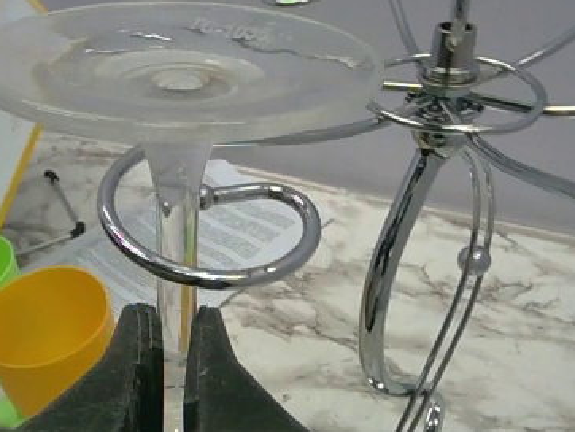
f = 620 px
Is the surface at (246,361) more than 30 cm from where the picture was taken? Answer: yes
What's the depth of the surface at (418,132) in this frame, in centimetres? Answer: 20.9
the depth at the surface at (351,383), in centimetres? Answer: 51.3
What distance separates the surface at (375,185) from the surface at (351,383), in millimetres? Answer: 284
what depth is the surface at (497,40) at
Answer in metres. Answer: 0.587
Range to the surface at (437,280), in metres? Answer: 0.611
